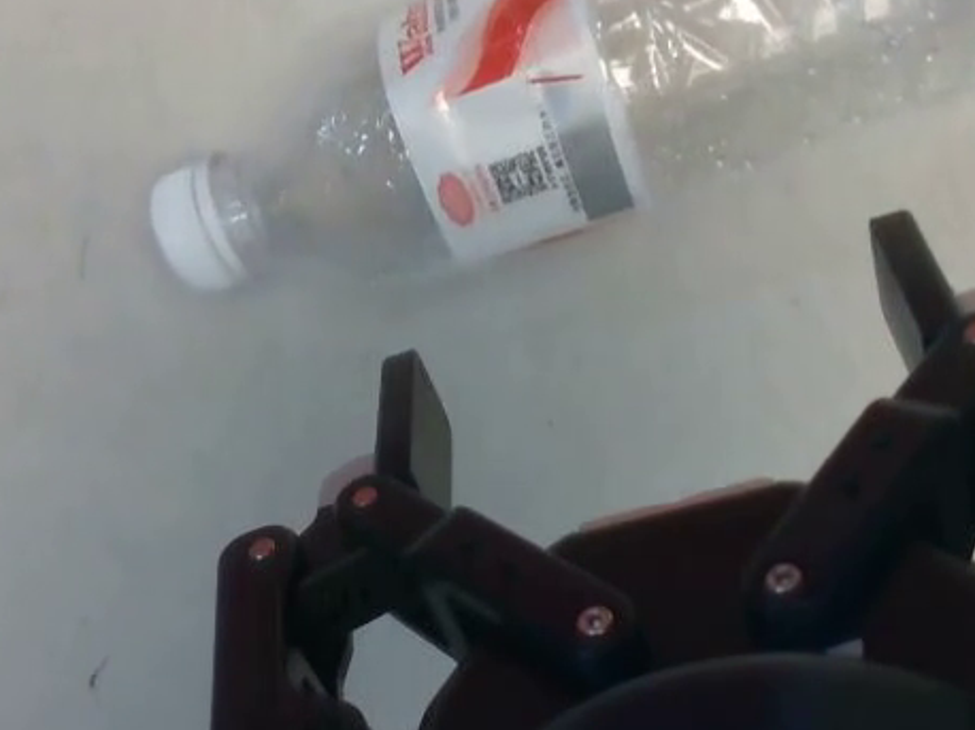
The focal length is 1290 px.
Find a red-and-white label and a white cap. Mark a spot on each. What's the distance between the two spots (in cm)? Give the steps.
Red-and-white label: pixel (509, 109), depth: about 29.2 cm
White cap: pixel (186, 224), depth: about 32.7 cm
Offset across the image: about 8.3 cm
Depth offset = 32.7 - 29.2 = 3.5 cm
Distance = sqrt(offset across the image^2 + depth offset^2) = sqrt(8.3^2 + 3.5^2) = 9.0 cm
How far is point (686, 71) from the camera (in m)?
0.289
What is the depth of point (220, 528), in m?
0.442
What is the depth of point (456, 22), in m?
0.297
